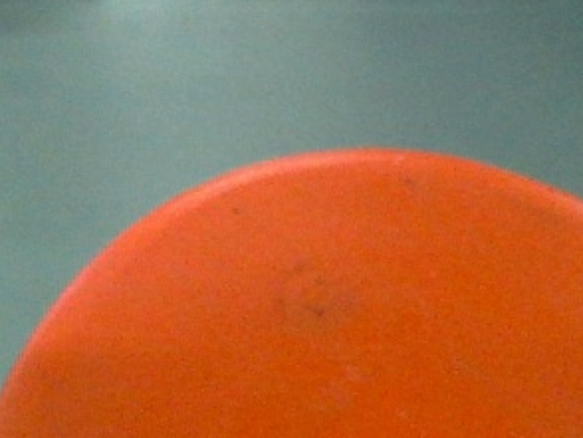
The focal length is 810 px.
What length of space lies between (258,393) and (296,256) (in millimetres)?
16

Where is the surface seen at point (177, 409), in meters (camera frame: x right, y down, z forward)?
(-0.011, 0.018, 0.077)

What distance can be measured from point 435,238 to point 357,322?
1.4 centimetres

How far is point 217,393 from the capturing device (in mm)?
77

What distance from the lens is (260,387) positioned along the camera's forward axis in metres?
0.078

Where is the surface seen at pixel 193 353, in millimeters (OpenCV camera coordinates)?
(-10, 13, 80)

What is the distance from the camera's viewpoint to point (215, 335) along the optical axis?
8.1cm

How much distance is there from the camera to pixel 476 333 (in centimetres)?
8.2

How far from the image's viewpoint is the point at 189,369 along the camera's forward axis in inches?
3.11

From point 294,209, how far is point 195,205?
0.012 m

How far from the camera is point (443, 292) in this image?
8.4 cm

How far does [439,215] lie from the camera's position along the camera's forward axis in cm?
9.1

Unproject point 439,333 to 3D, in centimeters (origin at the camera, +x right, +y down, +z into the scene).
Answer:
(1.4, 1.1, 8.1)

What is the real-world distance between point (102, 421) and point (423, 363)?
32 millimetres

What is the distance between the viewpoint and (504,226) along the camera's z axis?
0.297 ft

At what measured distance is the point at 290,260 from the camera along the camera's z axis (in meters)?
0.086
